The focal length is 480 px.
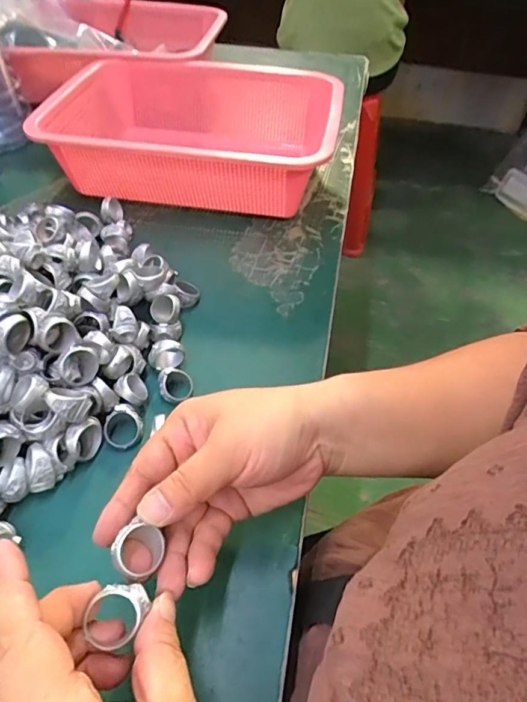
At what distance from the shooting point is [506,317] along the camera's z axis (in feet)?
4.83

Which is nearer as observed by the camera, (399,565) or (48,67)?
(399,565)

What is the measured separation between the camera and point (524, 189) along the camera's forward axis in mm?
1848

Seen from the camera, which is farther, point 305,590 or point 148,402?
point 148,402

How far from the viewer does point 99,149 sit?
0.45 metres

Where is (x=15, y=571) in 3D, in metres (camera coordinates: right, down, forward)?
(-0.093, 0.082, 0.178)

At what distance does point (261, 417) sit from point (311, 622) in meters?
0.15

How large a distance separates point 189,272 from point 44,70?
1.175 feet

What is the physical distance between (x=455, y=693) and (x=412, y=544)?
0.203 feet

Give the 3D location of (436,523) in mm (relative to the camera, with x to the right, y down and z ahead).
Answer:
(72, 72, 199)

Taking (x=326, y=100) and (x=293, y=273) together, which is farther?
(x=326, y=100)

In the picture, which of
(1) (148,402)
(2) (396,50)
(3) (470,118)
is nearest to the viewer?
(1) (148,402)

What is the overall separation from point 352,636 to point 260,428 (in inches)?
3.81

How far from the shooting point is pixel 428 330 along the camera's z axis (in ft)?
4.64

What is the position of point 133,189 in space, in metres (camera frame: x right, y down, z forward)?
(-0.134, -0.166, 0.490)

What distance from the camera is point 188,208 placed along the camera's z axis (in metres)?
0.50

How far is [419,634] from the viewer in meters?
0.17

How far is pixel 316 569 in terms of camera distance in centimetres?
33.2

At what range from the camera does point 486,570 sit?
0.16 metres

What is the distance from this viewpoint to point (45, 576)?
268 millimetres

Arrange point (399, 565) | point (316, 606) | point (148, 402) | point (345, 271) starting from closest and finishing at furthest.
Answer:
point (399, 565)
point (316, 606)
point (148, 402)
point (345, 271)

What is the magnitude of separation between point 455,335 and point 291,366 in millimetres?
1166

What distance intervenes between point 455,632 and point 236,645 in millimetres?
138
